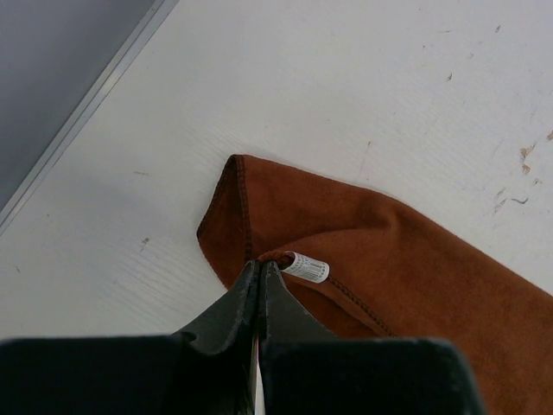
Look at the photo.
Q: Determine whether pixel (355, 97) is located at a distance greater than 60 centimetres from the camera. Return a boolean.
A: False
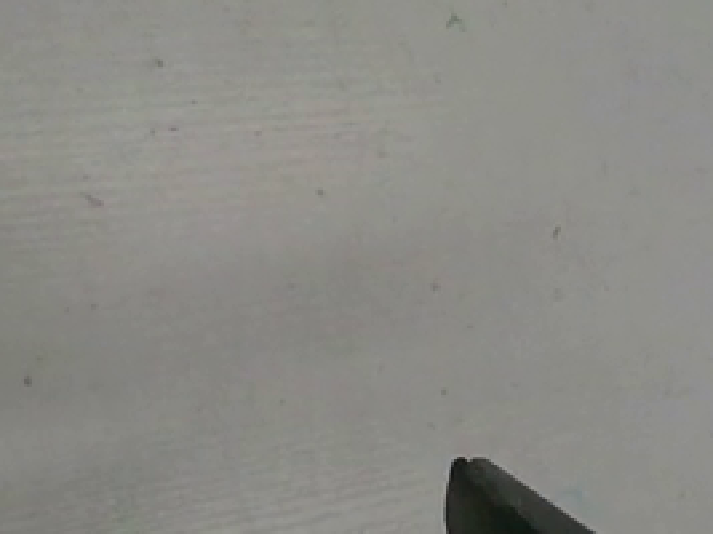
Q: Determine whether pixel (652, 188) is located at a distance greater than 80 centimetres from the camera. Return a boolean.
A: False
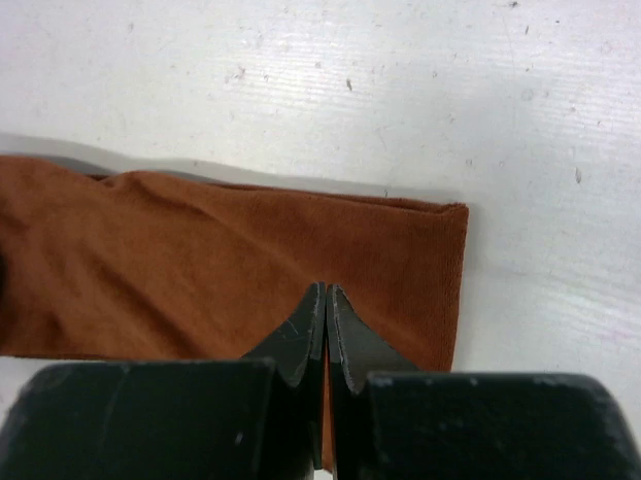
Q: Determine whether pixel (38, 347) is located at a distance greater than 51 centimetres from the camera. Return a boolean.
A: False
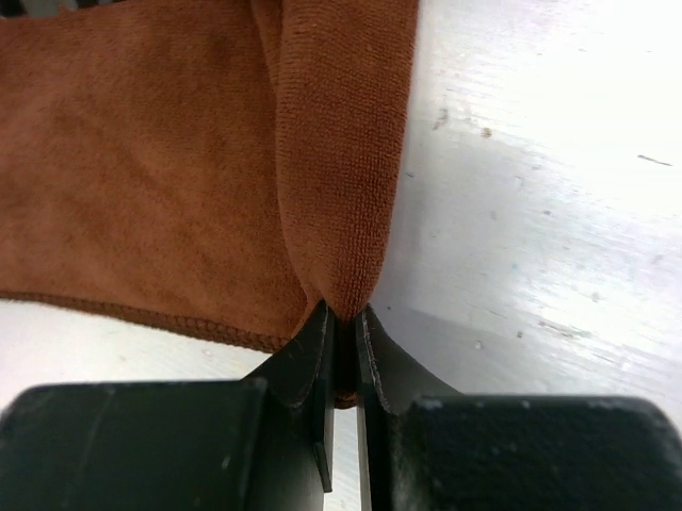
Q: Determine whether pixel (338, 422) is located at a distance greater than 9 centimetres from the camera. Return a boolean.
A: True
